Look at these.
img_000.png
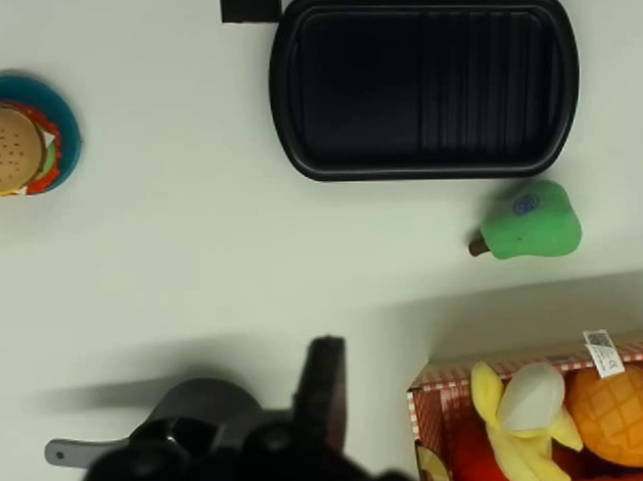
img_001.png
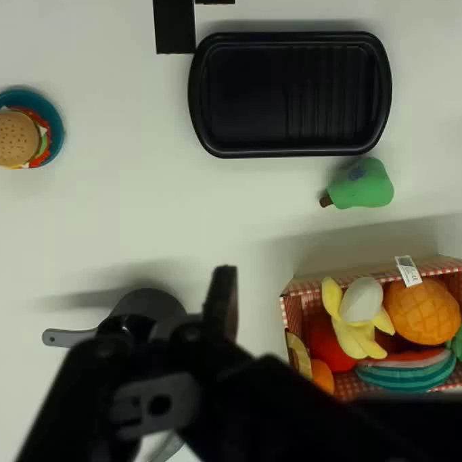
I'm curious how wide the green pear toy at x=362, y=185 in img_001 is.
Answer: roughly 9 centimetres
